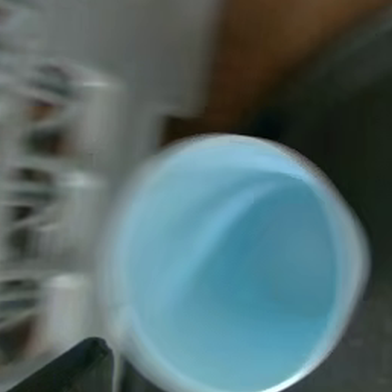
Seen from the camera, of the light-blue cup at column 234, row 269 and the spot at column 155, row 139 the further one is the spot at column 155, row 139.
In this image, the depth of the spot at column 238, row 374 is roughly 14.3 centimeters.
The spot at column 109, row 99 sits 20.6 centimeters from the camera.
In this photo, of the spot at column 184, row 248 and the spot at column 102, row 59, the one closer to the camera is the spot at column 184, row 248.
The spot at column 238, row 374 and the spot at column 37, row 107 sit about 11.7 centimeters from each other.
